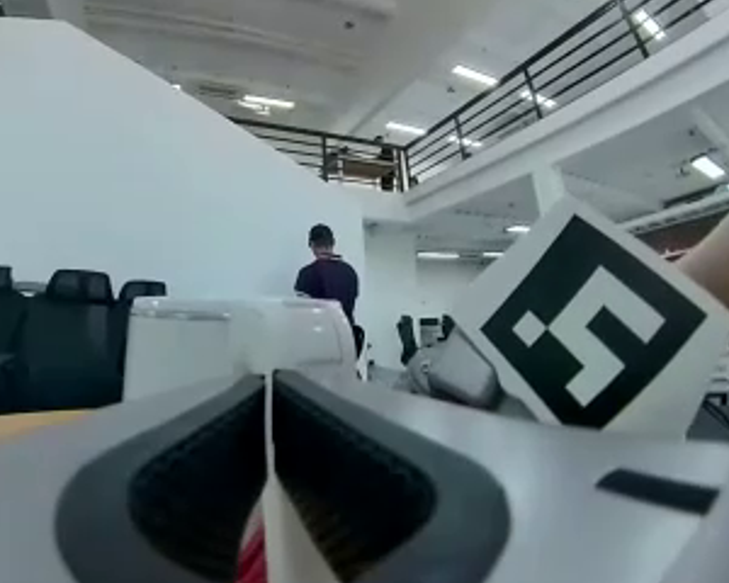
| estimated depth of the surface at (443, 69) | 642.4 cm |
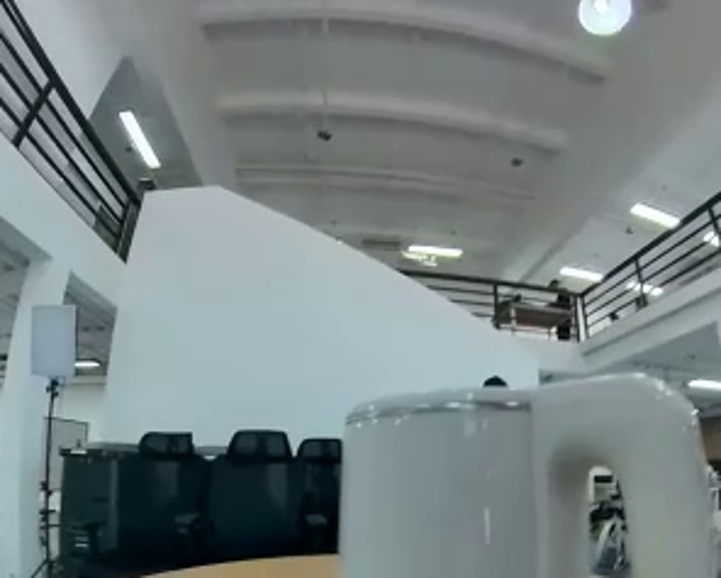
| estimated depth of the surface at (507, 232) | 795.9 cm |
